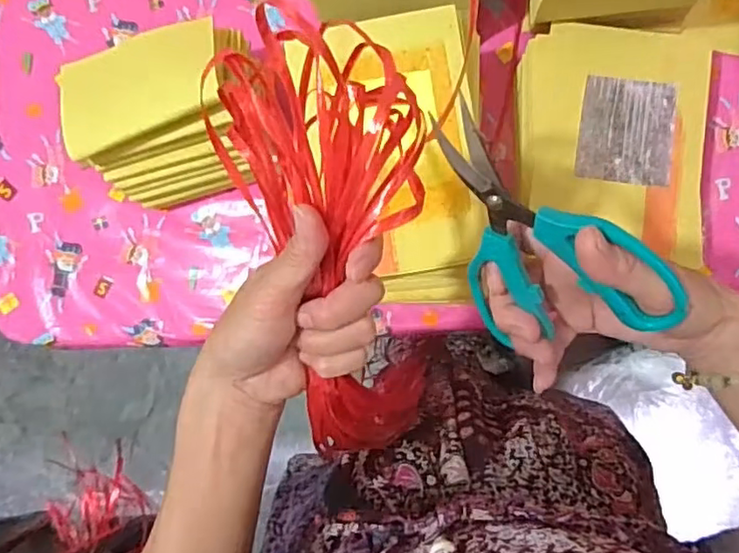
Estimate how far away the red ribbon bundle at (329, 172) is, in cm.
34.5
